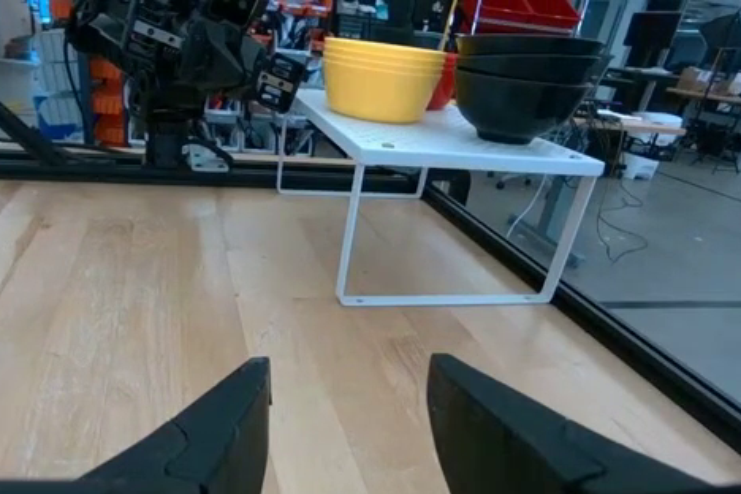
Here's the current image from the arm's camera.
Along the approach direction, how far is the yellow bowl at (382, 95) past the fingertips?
Roughly 40 centimetres.
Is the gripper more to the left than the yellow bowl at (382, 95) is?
yes
